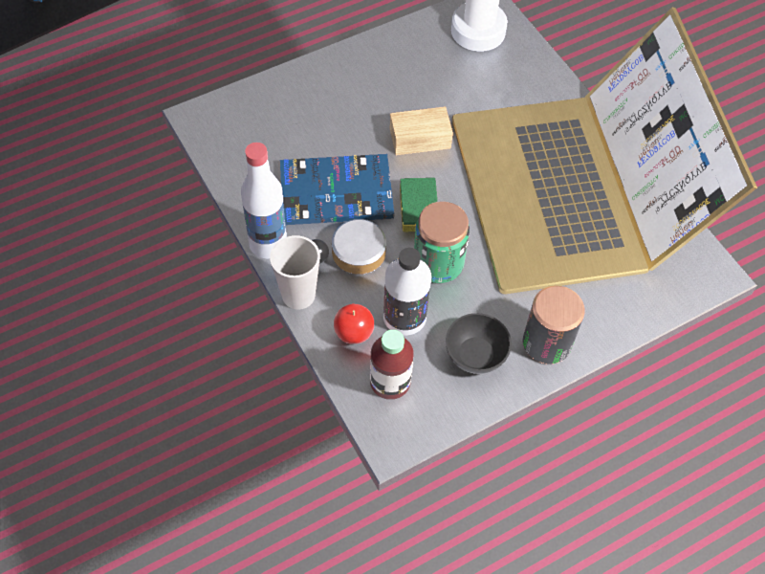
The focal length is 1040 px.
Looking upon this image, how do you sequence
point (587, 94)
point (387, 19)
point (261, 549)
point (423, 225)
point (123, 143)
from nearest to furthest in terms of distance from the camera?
point (423, 225), point (587, 94), point (261, 549), point (123, 143), point (387, 19)

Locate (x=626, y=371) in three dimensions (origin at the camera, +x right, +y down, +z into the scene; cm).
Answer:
(60.9, 21.1, 259.6)

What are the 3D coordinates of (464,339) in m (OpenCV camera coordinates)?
(0.122, 0.078, 1.557)

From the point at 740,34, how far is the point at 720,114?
1.848 m

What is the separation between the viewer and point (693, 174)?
1566 millimetres

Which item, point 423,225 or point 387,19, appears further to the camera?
point 387,19

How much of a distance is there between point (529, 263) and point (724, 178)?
1.029 ft

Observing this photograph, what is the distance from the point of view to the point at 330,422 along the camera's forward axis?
2508 millimetres

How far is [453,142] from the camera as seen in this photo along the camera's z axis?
175.8 centimetres

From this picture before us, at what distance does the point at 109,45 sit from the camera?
312.4 centimetres

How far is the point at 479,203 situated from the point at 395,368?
14.82 inches

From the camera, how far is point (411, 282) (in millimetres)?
1455

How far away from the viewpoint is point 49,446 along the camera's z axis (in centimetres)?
246.1

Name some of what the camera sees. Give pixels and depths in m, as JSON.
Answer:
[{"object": "book", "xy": [337, 188], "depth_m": 1.686}, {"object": "can", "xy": [553, 324], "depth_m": 1.453}]

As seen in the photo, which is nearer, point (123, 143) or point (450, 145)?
point (450, 145)

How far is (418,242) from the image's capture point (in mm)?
1550

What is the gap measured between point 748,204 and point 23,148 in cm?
202.1

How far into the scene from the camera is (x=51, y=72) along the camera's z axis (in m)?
3.064
